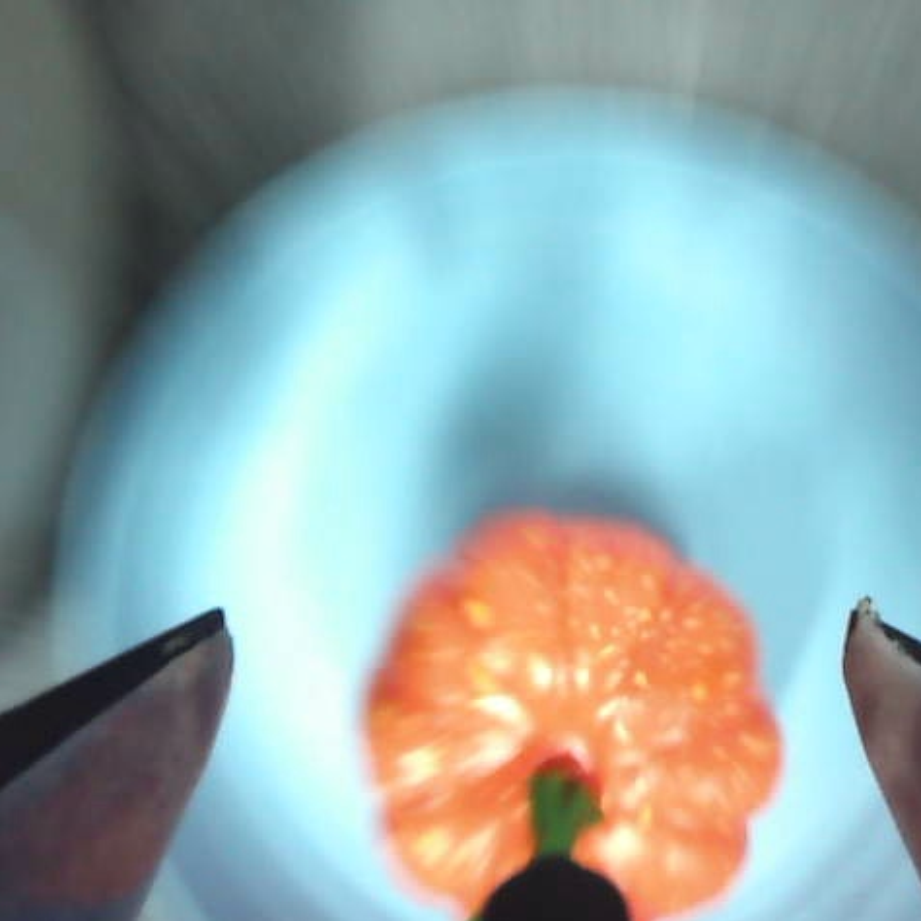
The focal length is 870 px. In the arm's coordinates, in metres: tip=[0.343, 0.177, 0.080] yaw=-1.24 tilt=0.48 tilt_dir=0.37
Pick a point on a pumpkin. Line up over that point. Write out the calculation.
Pumpkin: at (576, 719)
Spot straight below the gripper: (542, 627)
Error right in the picture ~ 0.005 m
Error up in the picture ~ -0.016 m
Picture right, in the arm's axes = (cos(yaw), sin(yaw)) = (cos(-1.24), sin(-1.24)) = (0.325, -0.946)
Picture up, in the arm's axes = (-sin(yaw), cos(yaw)) = (0.946, 0.325)
Move = error right * picture right + error up * picture up = 0.005 * (0.325, -0.946) + (-0.016) * (0.946, 0.325) = (-0.014, -0.010) m
New position = tip + move = (0.343, 0.177) + (-0.014, -0.010) = (0.329, 0.167) m
Length of the move = sqrt((-0.014)**2 + (-0.010)**2) = 0.017 m
Lined up before moving (within 0.02 m)? 0.017 < 0.02, so yes
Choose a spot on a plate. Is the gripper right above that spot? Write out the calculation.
Plate: at (568, 290)
Spot straight below the gripper: (542, 627)
Error right in the picture ~ 0.004 m
Error up in the picture ~ 0.073 m
Picture right, in the arm's axes = (cos(yaw), sin(yaw)) = (cos(-1.24), sin(-1.24)) = (0.325, -0.946)
Picture up, in the arm's axes = (-sin(yaw), cos(yaw)) = (0.946, 0.325)
Move = error right * picture right + error up * picture up = 0.004 * (0.325, -0.946) + 0.073 * (0.946, 0.325) = (0.070, 0.020) m
New position = tip + move = (0.343, 0.177) + (0.070, 0.020) = (0.413, 0.197) m
Length of the move = sqrt(0.070**2 + 0.020**2) = 0.073 m
Lined up (within 0.02 m)? 0.073 >= 0.02, so no
